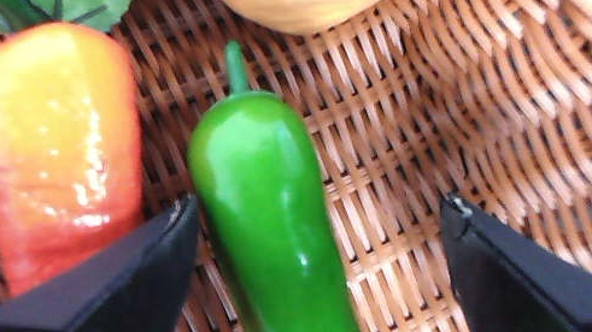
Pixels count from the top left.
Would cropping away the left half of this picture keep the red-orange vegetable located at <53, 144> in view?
no
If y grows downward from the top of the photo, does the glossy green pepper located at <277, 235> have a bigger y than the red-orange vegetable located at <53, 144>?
yes
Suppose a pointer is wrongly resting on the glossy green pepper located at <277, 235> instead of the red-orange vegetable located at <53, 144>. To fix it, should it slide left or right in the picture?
left
